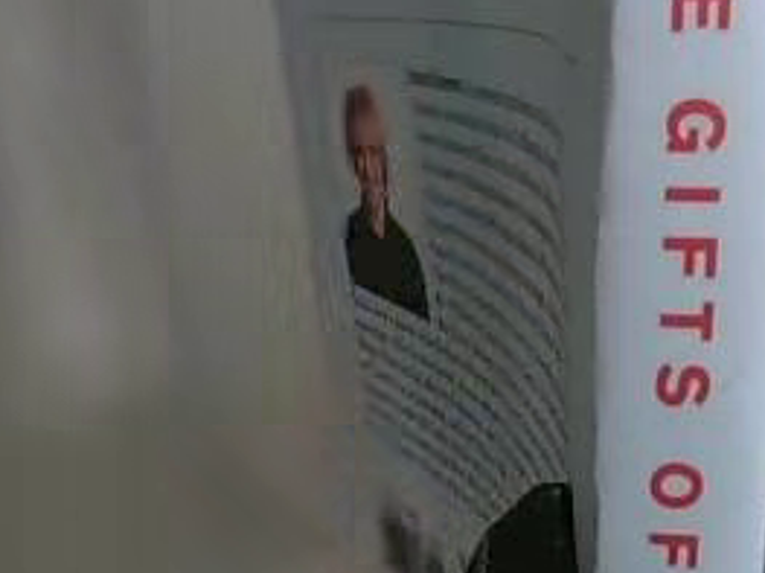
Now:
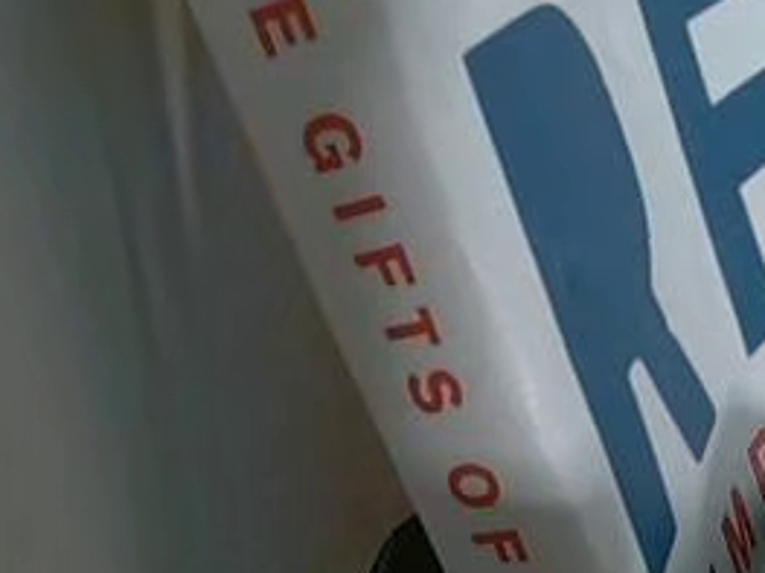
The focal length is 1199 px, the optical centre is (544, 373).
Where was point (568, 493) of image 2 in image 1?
moved
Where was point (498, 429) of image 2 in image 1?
moved
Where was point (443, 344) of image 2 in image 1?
moved
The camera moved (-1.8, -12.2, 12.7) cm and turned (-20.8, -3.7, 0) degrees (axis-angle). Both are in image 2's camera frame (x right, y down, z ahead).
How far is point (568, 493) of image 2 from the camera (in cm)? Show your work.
In image 1: it moved, so can't triangulate
Estimated depth ~ 7.7 cm
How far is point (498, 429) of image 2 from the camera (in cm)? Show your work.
In image 1: it moved, so can't triangulate
Estimated depth ~ 7.5 cm
